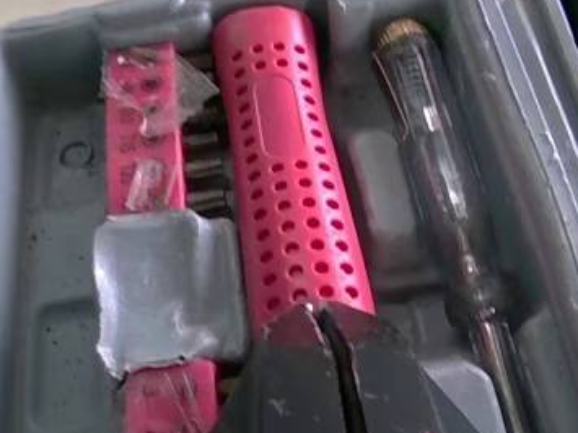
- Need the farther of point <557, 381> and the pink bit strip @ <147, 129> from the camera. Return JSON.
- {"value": "pink bit strip @ <147, 129>"}
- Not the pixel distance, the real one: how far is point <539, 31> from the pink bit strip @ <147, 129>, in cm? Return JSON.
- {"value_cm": 8.4}
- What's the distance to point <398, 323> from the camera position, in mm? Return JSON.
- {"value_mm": 119}
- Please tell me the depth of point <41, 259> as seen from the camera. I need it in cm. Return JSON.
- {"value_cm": 13.8}
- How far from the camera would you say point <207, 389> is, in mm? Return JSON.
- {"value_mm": 108}
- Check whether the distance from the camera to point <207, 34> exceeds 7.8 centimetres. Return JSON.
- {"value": true}
